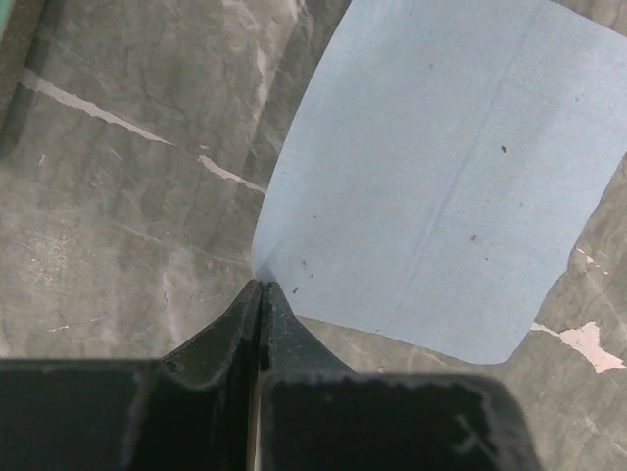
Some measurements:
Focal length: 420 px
How much larger is the depth of the surface at (500, 198) than that of the surface at (61, 158) (cm)? Use a full sentence.
=> The depth of the surface at (500, 198) minus the depth of the surface at (61, 158) comes out to 2.8 cm.
What's the length of the vector from the surface at (430, 91) to the surface at (364, 39) (cm)? Use a full sentence.
=> The surface at (430, 91) and the surface at (364, 39) are 3.1 cm apart.
Find the depth of the surface at (6, 246). In cm, please. Use a full sentence.
=> By my estimate, the surface at (6, 246) is 15.2 cm from the camera.
Can you measure the surface at (61, 158) to the surface at (6, 246) (cm)? Use a full sentence.
=> A straight line from the surface at (61, 158) to the surface at (6, 246) would be 4.1 cm long.
Give me the range from the camera to the surface at (364, 39). In cm, please. Use a full sentence.
=> Along the camera's viewing axis, the surface at (364, 39) is 15.2 cm out.
What is the distance between the camera and the surface at (265, 86) (cm)? Use a full sentence.
=> From where the picture was taken, the surface at (265, 86) is about 15.2 cm away.
How far is the surface at (265, 86) away from the surface at (458, 127) (cm)? Use a full sentence.
=> Between the surface at (265, 86) and the surface at (458, 127), the distance is 7.4 cm.
